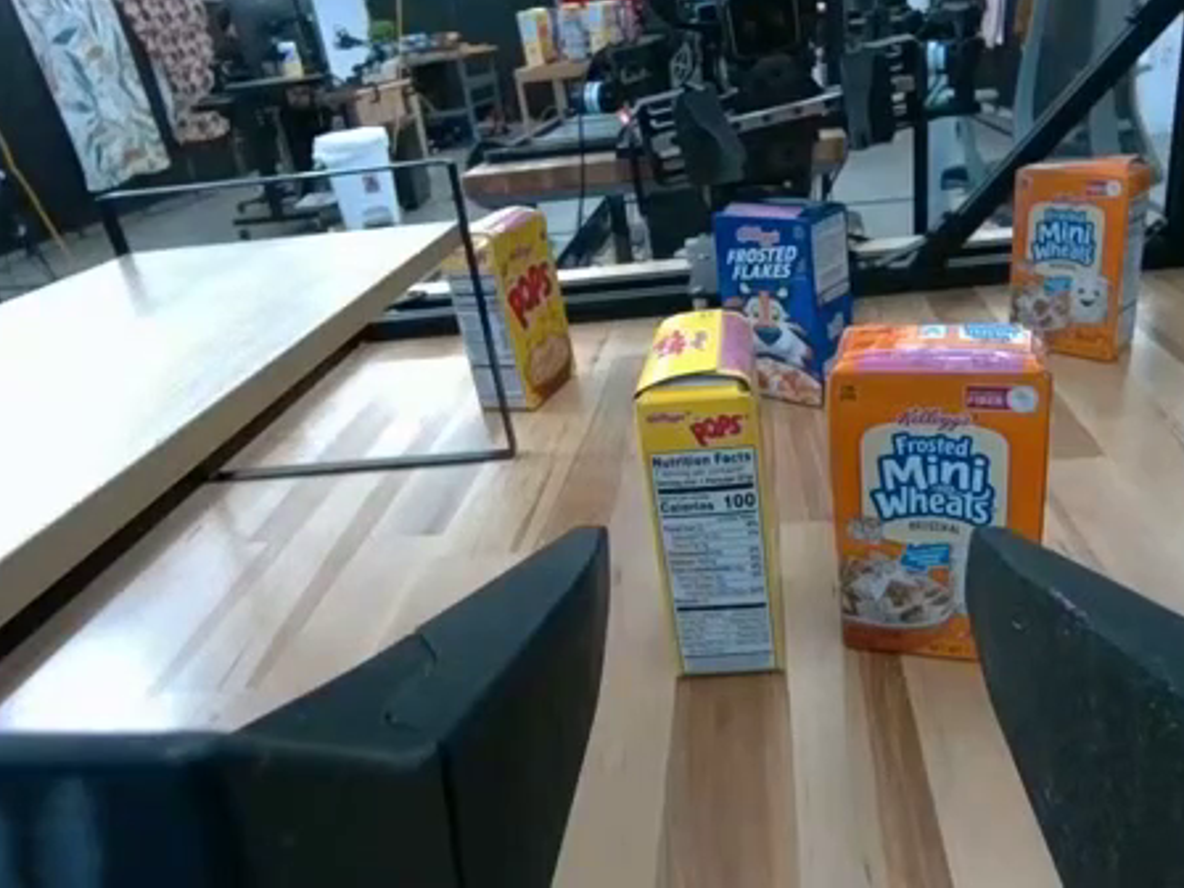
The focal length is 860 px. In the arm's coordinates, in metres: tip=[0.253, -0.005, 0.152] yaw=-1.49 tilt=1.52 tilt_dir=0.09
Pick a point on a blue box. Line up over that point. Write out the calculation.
Blue box: pixel (783, 265)
Spot straight below the gripper: below the image
Error right in the image ≈ 0.017 m
Error up in the image ≈ 0.423 m
Image right, in the arm's axes = (cos(yaw), sin(yaw)) = (cos(-1.49), sin(-1.49)) = (0.081, -0.997)
Image up, in the arm's axes = (-sin(yaw), cos(yaw)) = (0.997, 0.081)
Move = error right × image right + error up × image up = 0.017 × (0.081, -0.997) + 0.423 × (0.997, 0.081) = (0.423, 0.017) m
Goal = tip + move = (0.253, -0.005) + (0.423, 0.017) = (0.676, 0.012) m
Distance to move = √(0.423² + 0.017²) = 0.423 m
Already lined up (within 0.02 m)? 0.423 ≥ 0.02, so no
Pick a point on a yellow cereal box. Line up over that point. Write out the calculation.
Yellow cereal box: pixel (696, 397)
Spot straight below the gripper: below the image
Error right in the image ≈ -0.025 m
Error up in the image ≈ 0.172 m
Image right, in the arm's axes = (cos(yaw), sin(yaw)) = (cos(-1.49), sin(-1.49)) = (0.081, -0.997)
Image up, in the arm's axes = (-sin(yaw), cos(yaw)) = (0.997, 0.081)
Move = error right × image right + error up × image up = -0.025 × (0.081, -0.997) + 0.172 × (0.997, 0.081) = (0.169, 0.039) m
Goal = tip + move = (0.253, -0.005) + (0.169, 0.039) = (0.422, 0.034) m
Distance to move = √(0.169² + 0.039²) = 0.173 m
Already lined up (within 0.02 m)? 0.173 ≥ 0.02, so no
